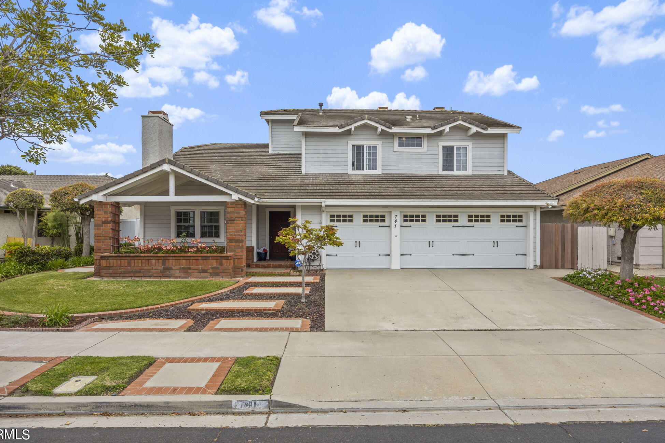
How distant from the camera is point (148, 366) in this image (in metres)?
4.98

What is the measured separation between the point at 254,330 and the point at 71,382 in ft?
9.17

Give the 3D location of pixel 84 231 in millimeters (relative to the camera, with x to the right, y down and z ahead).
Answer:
(-10316, 392, 15004)

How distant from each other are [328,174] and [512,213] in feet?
23.5

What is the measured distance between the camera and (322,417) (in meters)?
3.92

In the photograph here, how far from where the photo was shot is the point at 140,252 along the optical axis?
1160 cm

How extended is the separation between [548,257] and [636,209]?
16.3 ft

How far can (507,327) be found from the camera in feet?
23.1

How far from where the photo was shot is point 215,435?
11.7 feet

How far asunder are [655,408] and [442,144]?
11.9m

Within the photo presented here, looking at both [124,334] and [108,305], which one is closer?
[124,334]

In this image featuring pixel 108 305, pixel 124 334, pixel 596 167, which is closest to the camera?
pixel 124 334

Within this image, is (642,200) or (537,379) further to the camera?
(642,200)

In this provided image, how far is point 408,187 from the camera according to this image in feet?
44.6

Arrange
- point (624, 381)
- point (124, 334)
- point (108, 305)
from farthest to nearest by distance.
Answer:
1. point (108, 305)
2. point (124, 334)
3. point (624, 381)

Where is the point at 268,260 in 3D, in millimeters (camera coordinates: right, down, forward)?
(-2550, 1544, 14314)

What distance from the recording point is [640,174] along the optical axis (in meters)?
16.0

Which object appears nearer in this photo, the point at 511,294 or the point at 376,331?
the point at 376,331

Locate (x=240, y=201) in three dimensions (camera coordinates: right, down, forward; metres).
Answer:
(-2.92, -0.66, 11.41)

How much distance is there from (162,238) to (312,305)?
868 cm

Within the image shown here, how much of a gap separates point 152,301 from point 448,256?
9.91 meters

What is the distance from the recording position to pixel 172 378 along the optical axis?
4.57 m

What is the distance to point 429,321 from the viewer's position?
731cm
